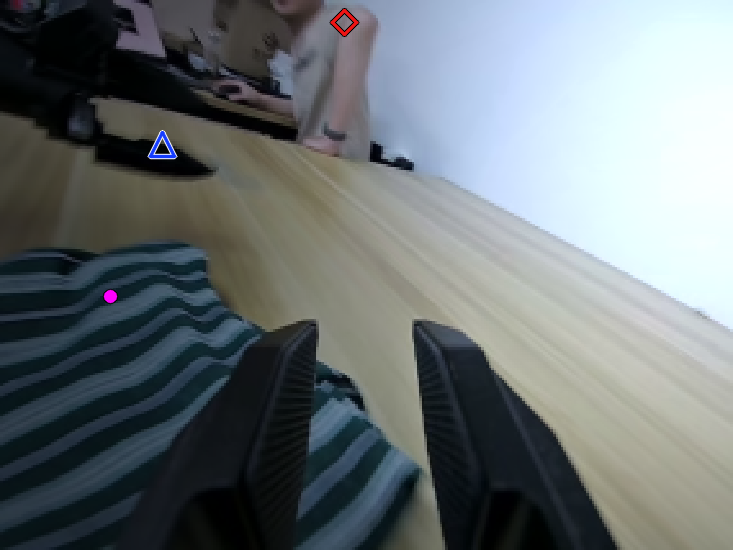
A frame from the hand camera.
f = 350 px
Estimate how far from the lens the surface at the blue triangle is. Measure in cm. 25.1
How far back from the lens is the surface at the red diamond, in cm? 81.4
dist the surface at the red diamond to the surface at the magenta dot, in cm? 89.5
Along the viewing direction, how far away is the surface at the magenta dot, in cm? 19.6
